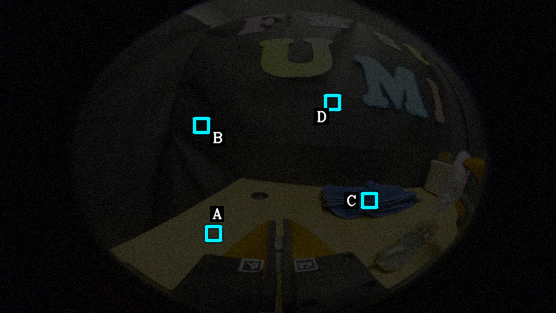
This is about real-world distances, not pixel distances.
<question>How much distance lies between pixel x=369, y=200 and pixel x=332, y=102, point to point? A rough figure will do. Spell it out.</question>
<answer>Sixteen inches</answer>
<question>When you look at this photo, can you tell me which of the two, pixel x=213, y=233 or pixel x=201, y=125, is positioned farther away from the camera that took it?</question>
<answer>Pixel x=201, y=125</answer>
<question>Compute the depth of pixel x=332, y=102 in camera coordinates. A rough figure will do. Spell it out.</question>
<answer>Eighteen inches</answer>
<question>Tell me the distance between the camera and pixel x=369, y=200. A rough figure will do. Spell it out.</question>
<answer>Thirteen inches</answer>
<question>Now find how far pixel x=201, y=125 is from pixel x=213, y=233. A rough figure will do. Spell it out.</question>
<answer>Twenty-one inches</answer>
